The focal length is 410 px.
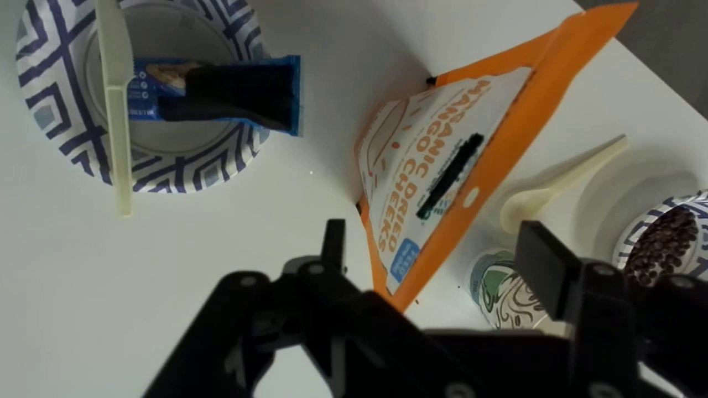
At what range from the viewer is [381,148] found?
0.27 metres

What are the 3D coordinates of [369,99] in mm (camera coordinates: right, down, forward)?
(10, -83, 333)

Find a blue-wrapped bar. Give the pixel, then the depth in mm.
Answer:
(234, 91), 260 mm

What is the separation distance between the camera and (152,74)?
10.44 inches

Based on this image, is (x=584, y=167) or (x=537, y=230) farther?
(x=584, y=167)

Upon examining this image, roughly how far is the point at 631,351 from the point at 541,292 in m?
0.06

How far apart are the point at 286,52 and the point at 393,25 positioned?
0.09m

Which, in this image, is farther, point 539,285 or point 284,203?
point 284,203

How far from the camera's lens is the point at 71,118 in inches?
10.44

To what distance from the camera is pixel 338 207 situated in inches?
14.00

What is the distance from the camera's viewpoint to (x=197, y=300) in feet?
1.16

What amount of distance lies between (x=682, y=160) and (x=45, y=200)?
0.58 metres

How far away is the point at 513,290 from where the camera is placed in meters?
0.32

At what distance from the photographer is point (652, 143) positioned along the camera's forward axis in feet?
1.33

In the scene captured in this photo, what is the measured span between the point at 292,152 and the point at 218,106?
0.268 feet

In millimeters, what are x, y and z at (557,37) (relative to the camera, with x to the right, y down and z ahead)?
(73, -60, 149)

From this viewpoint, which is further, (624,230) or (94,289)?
(624,230)

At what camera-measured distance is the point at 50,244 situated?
31.2 cm
